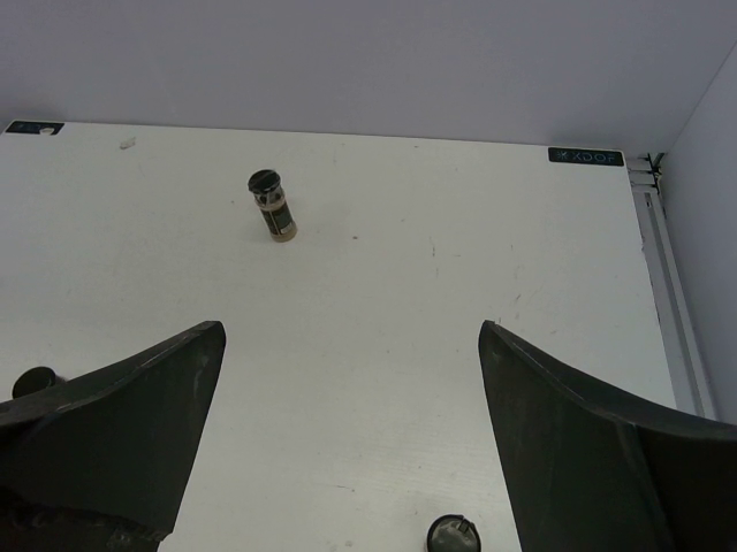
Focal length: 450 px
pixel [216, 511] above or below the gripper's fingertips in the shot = Below.
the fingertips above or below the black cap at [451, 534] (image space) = Above.
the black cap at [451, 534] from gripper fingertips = 10.4 inches.
